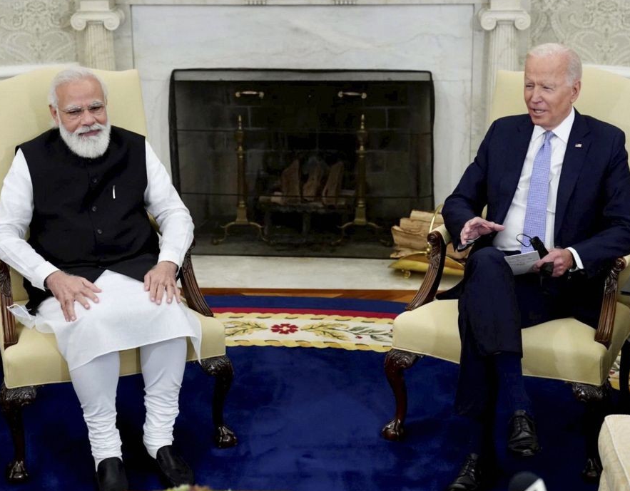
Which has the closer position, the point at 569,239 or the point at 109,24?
the point at 569,239

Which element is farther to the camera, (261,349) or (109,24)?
(109,24)

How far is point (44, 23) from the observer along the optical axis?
4788mm

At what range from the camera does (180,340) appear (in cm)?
265

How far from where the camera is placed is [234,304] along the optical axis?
4108 mm

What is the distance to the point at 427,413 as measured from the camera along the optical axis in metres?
3.09

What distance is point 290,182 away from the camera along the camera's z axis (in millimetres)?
4906

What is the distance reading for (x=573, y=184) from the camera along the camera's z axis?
2756 millimetres

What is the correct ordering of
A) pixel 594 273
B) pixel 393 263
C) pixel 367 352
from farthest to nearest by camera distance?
pixel 393 263 > pixel 367 352 > pixel 594 273

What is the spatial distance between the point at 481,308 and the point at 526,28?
2.39 meters

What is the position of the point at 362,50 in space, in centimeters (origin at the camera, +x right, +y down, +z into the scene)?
(24, -99, 474)

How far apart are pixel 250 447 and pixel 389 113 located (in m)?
2.41

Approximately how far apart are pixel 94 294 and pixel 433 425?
117 cm

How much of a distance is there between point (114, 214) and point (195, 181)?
2295mm

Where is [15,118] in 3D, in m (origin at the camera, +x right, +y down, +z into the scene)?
(-0.97, -0.41, 3.02)

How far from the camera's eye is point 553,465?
2.76 metres

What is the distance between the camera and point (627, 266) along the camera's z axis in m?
2.88

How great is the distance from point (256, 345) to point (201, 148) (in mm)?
1708

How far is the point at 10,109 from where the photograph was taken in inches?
119

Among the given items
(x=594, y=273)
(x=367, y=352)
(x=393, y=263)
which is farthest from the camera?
(x=393, y=263)

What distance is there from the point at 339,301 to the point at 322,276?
0.44m

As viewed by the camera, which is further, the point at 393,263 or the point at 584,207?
the point at 393,263

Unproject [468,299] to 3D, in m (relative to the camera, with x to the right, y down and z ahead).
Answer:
(0.42, 0.15, 2.56)
